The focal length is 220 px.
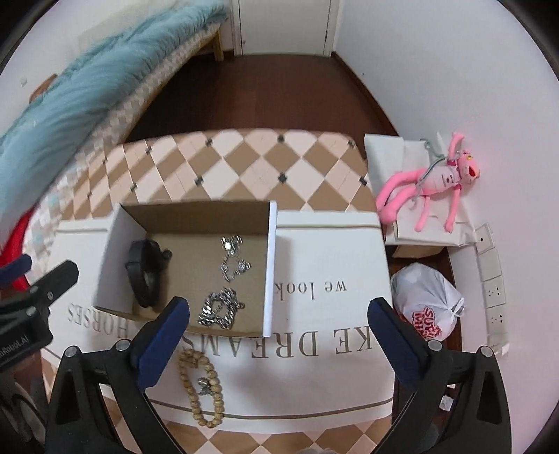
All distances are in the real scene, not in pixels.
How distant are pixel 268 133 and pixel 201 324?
0.998 feet

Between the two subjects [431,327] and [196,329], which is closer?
[196,329]

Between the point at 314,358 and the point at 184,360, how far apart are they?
14.3 centimetres

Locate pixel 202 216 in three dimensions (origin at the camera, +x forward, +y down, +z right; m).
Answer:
(0.220, -0.023, -0.081)

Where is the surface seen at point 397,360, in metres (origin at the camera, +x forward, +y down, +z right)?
(0.069, 0.051, 0.050)

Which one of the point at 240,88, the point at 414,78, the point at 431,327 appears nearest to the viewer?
the point at 431,327

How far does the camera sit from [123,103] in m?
0.419

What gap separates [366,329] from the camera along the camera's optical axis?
0.708 ft

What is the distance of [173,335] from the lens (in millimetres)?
81

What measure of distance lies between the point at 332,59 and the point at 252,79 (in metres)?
0.967

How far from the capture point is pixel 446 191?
1.826 ft

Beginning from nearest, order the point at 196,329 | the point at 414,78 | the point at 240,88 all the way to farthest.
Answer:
the point at 196,329
the point at 414,78
the point at 240,88

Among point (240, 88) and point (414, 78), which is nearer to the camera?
point (414, 78)

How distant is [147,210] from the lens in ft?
0.677

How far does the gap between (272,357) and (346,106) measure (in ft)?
4.556

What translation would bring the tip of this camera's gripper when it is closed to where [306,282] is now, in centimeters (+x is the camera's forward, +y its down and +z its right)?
(10.9, 1.4, 3.1)

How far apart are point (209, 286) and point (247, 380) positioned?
4.49 inches

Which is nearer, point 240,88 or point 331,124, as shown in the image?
point 331,124

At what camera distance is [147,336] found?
0.219 ft

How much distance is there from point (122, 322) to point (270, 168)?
0.297m

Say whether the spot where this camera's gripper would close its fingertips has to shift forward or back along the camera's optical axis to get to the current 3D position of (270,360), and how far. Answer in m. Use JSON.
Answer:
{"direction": "forward", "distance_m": 0.073}

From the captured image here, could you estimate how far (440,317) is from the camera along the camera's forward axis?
0.453 meters

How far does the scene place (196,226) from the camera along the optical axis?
23.9 centimetres

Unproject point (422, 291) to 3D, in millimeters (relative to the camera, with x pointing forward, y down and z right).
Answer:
(542, 166, 447)

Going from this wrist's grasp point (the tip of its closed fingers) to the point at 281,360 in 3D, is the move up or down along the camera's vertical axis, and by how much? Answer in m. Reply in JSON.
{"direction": "down", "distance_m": 0.093}

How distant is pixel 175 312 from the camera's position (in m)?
0.086

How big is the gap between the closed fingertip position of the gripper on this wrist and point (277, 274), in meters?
0.112
